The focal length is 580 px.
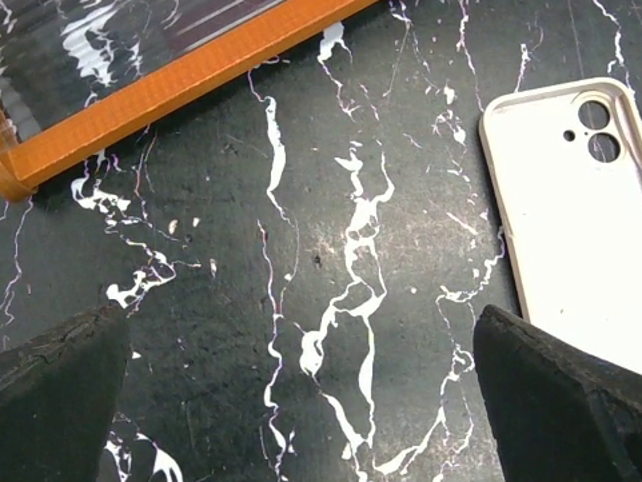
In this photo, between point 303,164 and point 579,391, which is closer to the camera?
point 579,391

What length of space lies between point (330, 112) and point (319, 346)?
0.383 ft

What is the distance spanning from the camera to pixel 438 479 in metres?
0.269

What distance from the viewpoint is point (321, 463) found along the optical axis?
270 millimetres

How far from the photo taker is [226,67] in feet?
0.891

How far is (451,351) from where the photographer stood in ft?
0.910

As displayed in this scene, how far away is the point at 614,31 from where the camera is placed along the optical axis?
30.1cm

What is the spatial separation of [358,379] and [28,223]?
7.10 inches

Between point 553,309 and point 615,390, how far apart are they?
20.0cm

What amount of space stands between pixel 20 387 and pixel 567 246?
0.836 ft

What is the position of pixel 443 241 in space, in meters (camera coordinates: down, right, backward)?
(0.000, 0.060, -0.285)

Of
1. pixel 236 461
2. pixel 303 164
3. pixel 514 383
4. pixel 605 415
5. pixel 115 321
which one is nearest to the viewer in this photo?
pixel 605 415

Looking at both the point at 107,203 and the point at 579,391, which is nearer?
the point at 579,391

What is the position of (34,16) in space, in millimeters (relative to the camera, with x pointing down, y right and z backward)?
(-117, -150, -297)

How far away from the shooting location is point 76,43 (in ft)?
0.968

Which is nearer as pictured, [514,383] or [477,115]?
[514,383]

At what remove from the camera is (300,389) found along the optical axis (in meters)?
0.274

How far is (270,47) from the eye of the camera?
27.5cm

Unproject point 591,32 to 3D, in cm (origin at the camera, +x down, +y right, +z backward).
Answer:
(-10.8, 14.0, -30.1)

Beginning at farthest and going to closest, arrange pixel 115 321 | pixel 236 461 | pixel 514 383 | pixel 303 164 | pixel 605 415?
pixel 303 164
pixel 236 461
pixel 115 321
pixel 514 383
pixel 605 415

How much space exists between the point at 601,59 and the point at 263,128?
0.177 meters

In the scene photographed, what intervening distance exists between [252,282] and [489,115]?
142 millimetres

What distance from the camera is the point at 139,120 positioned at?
0.270 meters
